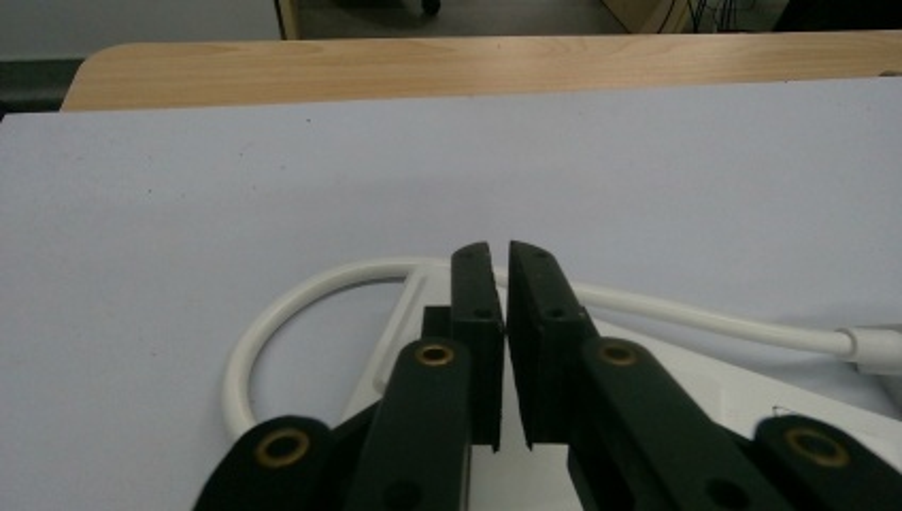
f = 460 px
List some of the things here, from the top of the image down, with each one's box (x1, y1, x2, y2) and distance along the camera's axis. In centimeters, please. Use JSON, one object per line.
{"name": "white cable", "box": [221, 258, 857, 439], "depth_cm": 12.5}
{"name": "white power strip", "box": [345, 264, 902, 511], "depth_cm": 12.3}
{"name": "white plug", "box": [838, 326, 902, 377], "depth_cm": 14.1}

